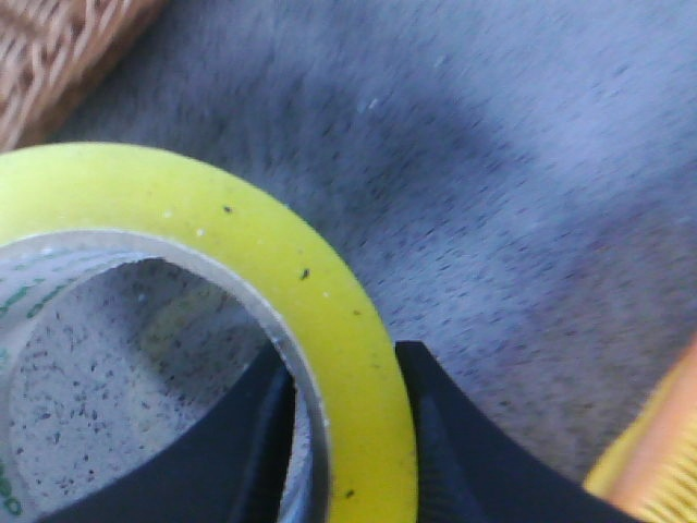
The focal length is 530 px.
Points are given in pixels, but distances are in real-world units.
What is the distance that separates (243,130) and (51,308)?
0.396 feet

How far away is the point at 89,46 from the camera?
8.12 inches

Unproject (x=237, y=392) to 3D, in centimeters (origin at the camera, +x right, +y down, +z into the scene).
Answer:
(-1.8, 2.4, 8.8)

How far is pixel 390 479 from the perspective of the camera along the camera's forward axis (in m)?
0.090

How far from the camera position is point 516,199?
241 mm

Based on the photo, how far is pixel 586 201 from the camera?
24.2 centimetres

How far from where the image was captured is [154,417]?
0.691 ft

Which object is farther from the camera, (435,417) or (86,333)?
(86,333)

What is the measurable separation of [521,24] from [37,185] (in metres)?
0.229

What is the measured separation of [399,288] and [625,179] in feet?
0.380

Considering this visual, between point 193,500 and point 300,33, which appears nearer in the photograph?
point 193,500

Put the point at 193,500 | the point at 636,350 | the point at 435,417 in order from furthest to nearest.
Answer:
1. the point at 636,350
2. the point at 435,417
3. the point at 193,500

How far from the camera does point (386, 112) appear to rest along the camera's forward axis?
239mm

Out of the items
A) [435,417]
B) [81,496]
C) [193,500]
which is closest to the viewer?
[193,500]

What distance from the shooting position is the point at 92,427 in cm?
20.2

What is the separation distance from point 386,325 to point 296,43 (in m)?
0.129

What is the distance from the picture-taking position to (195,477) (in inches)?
2.53

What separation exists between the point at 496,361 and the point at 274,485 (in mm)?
155

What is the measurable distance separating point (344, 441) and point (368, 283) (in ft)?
0.456

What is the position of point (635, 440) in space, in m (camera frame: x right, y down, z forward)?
(0.099, 0.065, 0.184)

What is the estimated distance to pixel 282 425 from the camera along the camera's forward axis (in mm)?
95

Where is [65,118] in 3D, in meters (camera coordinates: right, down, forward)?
(-0.111, -0.052, 0.215)

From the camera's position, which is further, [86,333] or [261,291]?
[86,333]
